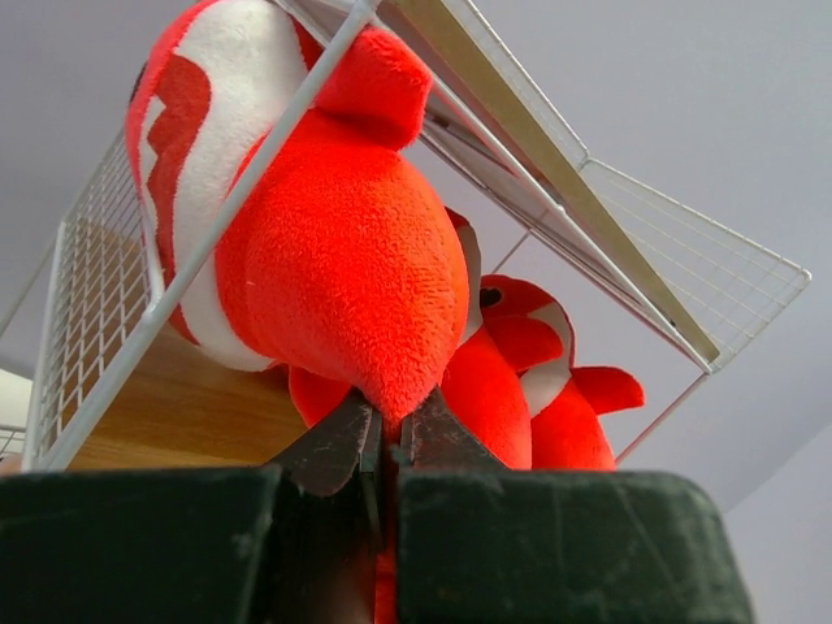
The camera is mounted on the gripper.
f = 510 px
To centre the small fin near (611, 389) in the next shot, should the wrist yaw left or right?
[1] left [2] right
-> 2
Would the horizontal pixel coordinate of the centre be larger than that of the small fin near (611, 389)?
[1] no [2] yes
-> 1
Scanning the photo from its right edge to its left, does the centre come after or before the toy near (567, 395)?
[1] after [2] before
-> 1
